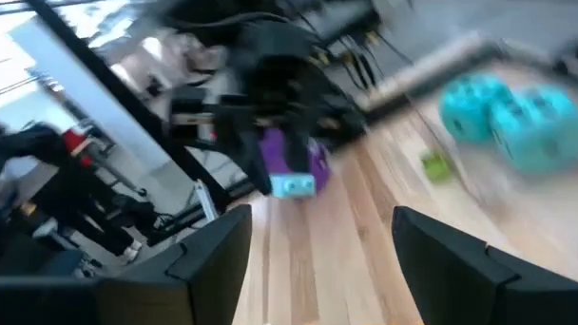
<question>For the log: distance between the spot at x=187, y=163 and the spot at x=28, y=84, in m? No need to be exact. Use a full sentence.</question>
<answer>The spot at x=187, y=163 and the spot at x=28, y=84 are 4.69 meters apart.</answer>
<question>Do you think the spot at x=222, y=187 or the spot at x=28, y=84 is closer to the camera? Use a full sentence.</question>
<answer>Comparing the spot at x=222, y=187 with the spot at x=28, y=84, the nearer to the camera is the spot at x=222, y=187.</answer>
<question>Depth difference? the spot at x=187, y=163 vs. the spot at x=165, y=8. (in m) No need to be exact. Use a full sentence.</question>
<answer>The offset in depth of the spot at x=187, y=163 relative to the spot at x=165, y=8 is 0.49 meters.</answer>
<question>Give me the range from the camera to the spot at x=29, y=270. (in m) No need to be exact. Use a full sentence.</question>
<answer>The range from the camera to the spot at x=29, y=270 is 2.28 meters.</answer>
<question>Depth estimate for the spot at x=327, y=267, please. (in m) No need to be exact. Use a full sentence.</question>
<answer>Seen from the camera, the spot at x=327, y=267 lies at a depth of 0.49 meters.</answer>
<question>For the log: distance between the spot at x=29, y=270 and the spot at x=222, y=187, in m? No need to be exact. Use a full sentence.</question>
<answer>The actual distance between the spot at x=29, y=270 and the spot at x=222, y=187 is close to 2.38 meters.</answer>
<question>Checking: how far is the spot at x=33, y=79 from my camera right now, in m? No need to be exact. Use a full sentence.</question>
<answer>The distance from the camera to the spot at x=33, y=79 is 4.08 meters.</answer>
